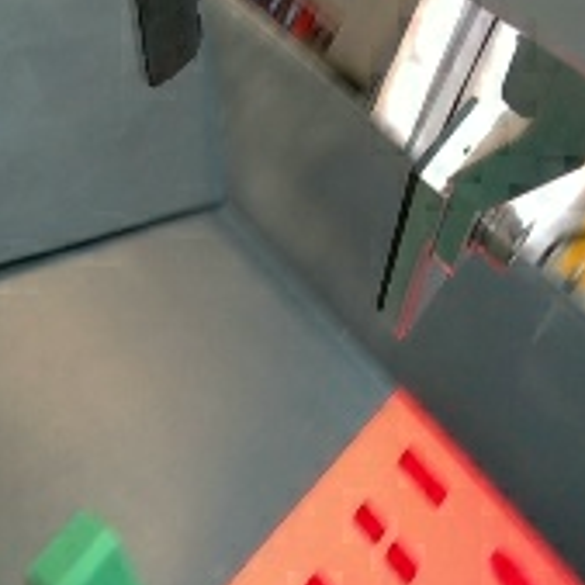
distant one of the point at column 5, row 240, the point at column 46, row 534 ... the point at column 5, row 240
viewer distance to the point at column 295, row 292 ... 569 millimetres
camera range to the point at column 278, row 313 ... 529 millimetres
